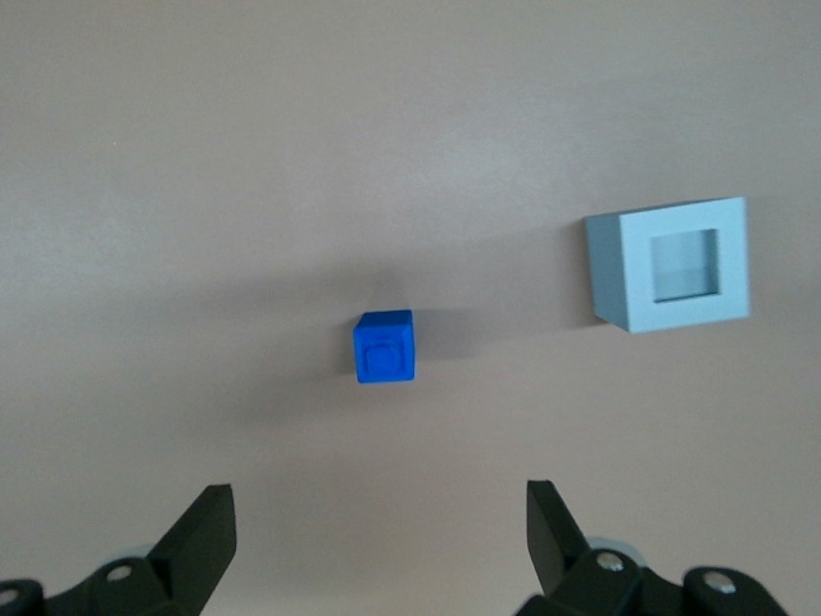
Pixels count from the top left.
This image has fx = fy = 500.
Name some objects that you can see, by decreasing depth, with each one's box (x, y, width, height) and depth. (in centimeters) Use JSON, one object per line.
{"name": "blue cube", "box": [353, 309, 63, 75], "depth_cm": 38.0}
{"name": "light blue box", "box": [585, 198, 165, 134], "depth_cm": 37.6}

